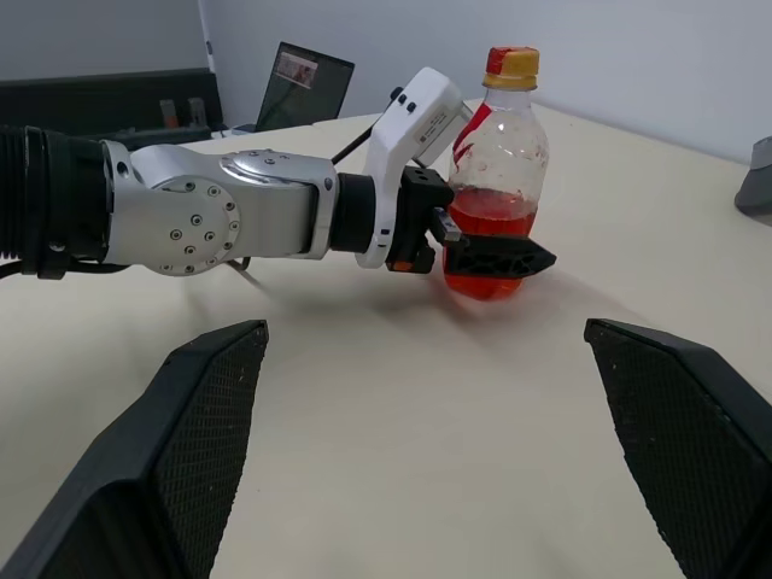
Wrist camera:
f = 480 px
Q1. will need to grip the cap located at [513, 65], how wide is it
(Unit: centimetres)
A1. 2.9 cm

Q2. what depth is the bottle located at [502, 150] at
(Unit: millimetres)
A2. 279 mm

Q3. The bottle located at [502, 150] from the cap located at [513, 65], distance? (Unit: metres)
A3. 0.046 m

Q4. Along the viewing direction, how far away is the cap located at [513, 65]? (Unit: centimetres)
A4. 26.2 cm

